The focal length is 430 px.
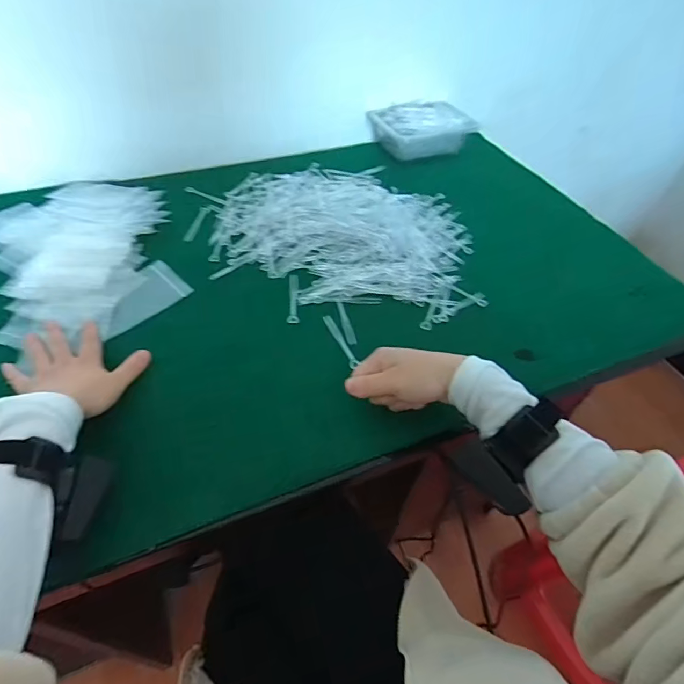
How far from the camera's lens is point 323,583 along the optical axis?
0.62 m

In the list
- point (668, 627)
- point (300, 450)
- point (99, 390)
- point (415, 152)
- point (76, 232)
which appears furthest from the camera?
point (415, 152)

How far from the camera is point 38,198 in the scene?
65.5 centimetres

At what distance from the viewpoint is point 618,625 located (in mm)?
299

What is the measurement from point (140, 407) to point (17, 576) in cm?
21.6

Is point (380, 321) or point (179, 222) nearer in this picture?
point (380, 321)

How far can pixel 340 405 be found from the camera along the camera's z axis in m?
0.52

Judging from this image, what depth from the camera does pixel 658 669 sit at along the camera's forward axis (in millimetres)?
261

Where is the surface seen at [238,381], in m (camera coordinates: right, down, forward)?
(-0.126, 0.049, 0.525)

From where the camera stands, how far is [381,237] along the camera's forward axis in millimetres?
608

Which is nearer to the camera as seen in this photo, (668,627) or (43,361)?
(668,627)

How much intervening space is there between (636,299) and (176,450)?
25.46 inches

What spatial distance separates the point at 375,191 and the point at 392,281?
0.19 metres

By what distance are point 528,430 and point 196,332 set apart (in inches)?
14.94

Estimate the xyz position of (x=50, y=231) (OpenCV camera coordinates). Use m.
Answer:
(-0.392, -0.148, 0.578)

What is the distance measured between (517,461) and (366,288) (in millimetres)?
287

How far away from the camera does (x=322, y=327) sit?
53.1 cm

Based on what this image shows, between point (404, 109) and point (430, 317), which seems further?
point (404, 109)

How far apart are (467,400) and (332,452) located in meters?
0.19

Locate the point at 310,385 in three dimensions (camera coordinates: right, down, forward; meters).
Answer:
(-0.039, 0.053, 0.529)

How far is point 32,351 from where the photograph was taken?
0.45m

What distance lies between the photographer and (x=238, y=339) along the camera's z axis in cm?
53.2

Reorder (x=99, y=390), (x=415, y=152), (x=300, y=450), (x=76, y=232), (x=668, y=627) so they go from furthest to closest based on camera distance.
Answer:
(x=415, y=152), (x=76, y=232), (x=300, y=450), (x=99, y=390), (x=668, y=627)
